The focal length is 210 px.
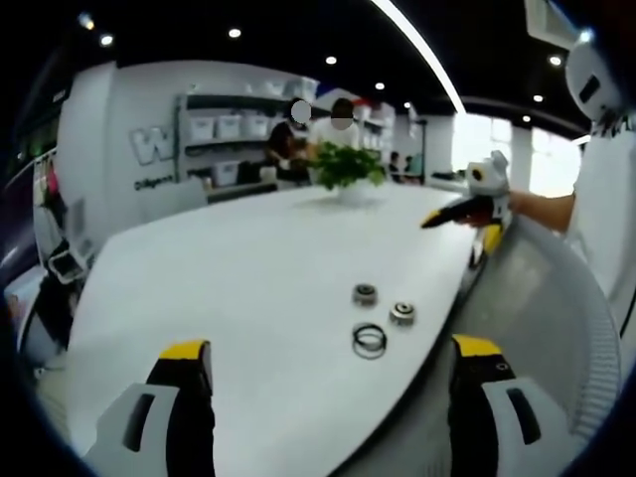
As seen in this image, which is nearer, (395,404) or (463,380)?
(463,380)

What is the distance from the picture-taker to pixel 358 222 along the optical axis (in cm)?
74.5

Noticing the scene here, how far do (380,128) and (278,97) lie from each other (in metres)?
2.457

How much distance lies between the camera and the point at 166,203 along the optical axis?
1.015 metres

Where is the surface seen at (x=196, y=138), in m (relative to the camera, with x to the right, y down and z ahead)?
(-1.297, -1.068, 1.649)

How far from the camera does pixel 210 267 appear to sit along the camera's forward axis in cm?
44.1

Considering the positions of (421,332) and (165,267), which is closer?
(421,332)

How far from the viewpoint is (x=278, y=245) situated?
0.555 metres

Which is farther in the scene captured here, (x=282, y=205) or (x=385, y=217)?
(x=282, y=205)

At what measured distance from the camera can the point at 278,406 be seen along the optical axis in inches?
6.78

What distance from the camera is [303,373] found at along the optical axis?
0.216 metres

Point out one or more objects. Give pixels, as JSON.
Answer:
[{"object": "rings", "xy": [369, 340]}]

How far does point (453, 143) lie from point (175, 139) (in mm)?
5218

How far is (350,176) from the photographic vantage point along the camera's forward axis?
2.989 feet

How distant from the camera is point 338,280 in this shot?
40.1 centimetres

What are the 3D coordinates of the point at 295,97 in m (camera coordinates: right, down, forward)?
(-0.367, -1.842, 2.178)

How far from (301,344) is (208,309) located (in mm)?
178

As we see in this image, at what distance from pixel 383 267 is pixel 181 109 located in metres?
2.266
